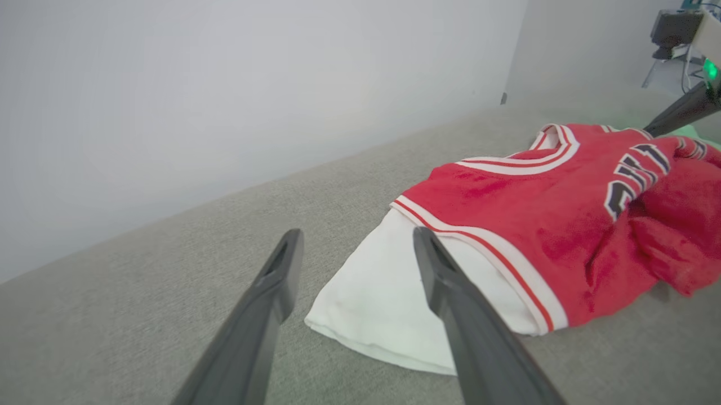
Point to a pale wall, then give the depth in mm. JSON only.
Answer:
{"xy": [169, 112], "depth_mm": 377}

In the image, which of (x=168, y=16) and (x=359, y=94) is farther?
(x=359, y=94)

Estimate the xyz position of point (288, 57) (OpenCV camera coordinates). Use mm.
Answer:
(-103, -204, 408)

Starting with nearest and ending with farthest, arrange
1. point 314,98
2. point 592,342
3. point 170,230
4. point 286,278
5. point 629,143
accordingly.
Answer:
point 286,278, point 592,342, point 629,143, point 170,230, point 314,98

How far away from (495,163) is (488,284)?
136 millimetres

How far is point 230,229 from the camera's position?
0.279 metres

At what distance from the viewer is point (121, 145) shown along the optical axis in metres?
0.371

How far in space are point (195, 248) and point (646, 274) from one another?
14.56 inches

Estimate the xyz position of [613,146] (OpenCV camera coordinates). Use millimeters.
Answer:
(230, -43, 240)

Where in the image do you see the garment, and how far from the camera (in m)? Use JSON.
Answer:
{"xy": [535, 214], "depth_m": 0.191}

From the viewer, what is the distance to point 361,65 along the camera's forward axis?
18.32 inches

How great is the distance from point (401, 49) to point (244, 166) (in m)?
0.340

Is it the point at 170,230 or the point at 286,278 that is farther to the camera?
the point at 170,230

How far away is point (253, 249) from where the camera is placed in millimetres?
253

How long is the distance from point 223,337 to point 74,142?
0.451 m

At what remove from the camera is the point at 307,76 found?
436mm

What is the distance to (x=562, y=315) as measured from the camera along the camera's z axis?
16.1 centimetres

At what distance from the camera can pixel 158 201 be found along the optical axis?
0.432 meters

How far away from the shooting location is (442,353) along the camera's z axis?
0.165 m
